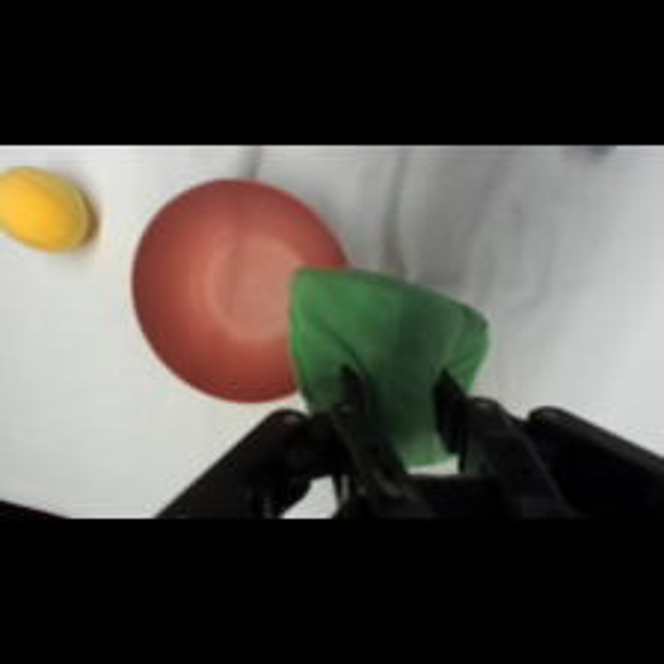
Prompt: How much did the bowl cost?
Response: I can't tell from the photo.

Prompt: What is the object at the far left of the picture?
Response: It is a yellow, rounded oval object that looks like a lemon or a mango.

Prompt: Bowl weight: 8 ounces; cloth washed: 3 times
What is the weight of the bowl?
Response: 8 ounces

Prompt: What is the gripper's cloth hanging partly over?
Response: The cloth is hanging partly over the edge of the bowl.

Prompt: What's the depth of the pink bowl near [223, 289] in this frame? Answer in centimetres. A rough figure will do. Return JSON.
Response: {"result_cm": 34}

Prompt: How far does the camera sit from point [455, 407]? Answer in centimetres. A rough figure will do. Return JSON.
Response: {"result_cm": 13}

